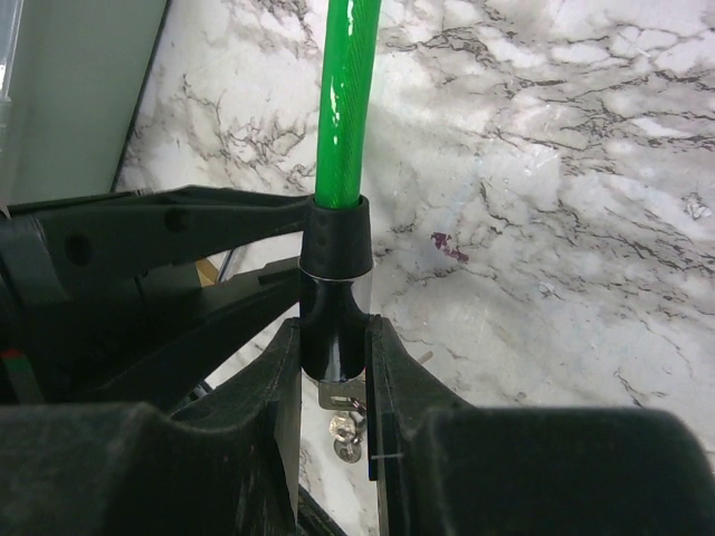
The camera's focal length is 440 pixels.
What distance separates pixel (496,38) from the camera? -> The estimated depth of pixel (496,38) from the camera is 22.0 cm.
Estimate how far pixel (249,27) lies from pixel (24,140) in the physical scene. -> The Euclidean distance from pixel (24,140) to pixel (249,27) measures 19.6 cm.
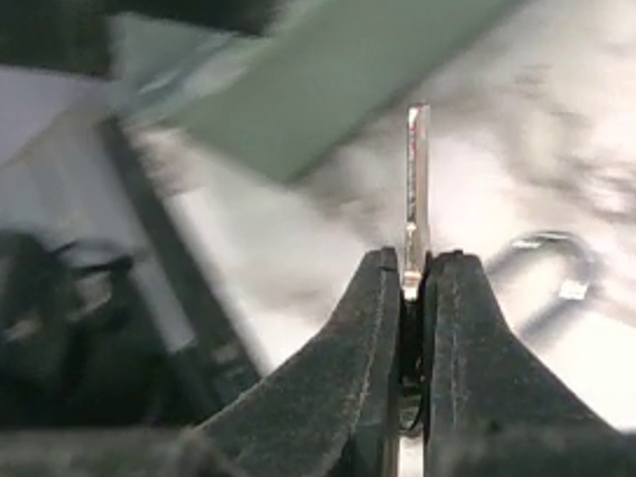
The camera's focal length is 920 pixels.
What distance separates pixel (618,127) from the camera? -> The estimated depth of pixel (618,127) from the camera is 44.0 cm.
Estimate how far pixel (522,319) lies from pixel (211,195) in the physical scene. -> The Euclidean distance from pixel (211,195) to pixel (522,319) measures 24.3 cm.
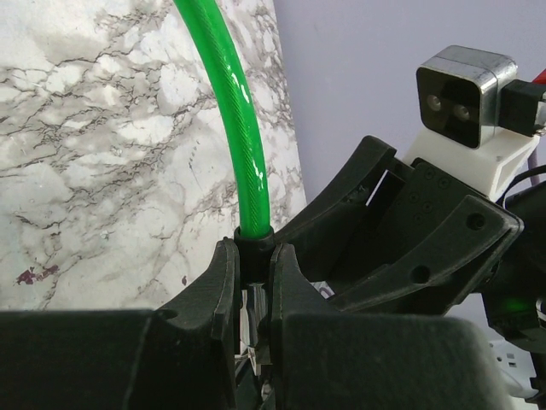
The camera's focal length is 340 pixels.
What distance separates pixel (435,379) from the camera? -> The estimated depth of pixel (435,379) from the camera is 3.0 cm.
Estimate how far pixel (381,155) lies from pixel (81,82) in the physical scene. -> The Euclidean distance from pixel (81,82) to pixel (381,155) measures 22.2 cm.
